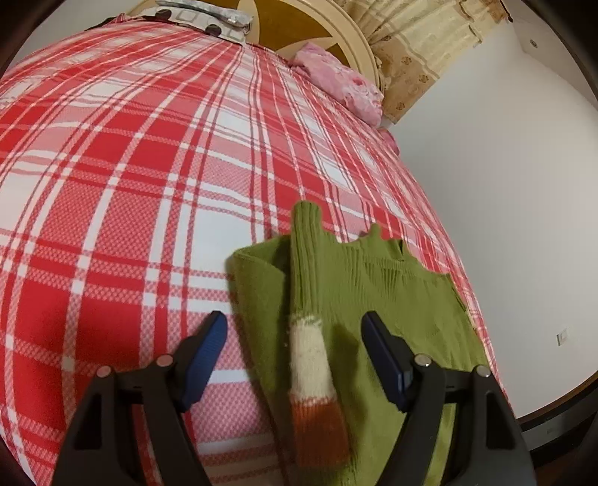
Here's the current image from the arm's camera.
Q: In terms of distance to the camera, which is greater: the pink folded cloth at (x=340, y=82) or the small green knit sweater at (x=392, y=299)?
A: Looks like the pink folded cloth.
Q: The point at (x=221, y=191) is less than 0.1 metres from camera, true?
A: no
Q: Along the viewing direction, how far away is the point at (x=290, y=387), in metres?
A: The camera is 0.096 metres from the point at (x=290, y=387).
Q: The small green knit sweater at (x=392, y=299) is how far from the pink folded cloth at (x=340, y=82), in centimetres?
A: roughly 110.0 centimetres
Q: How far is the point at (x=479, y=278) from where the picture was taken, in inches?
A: It's 42.5 inches away.
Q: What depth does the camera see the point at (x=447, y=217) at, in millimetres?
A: Somewhere near 1375 millimetres.
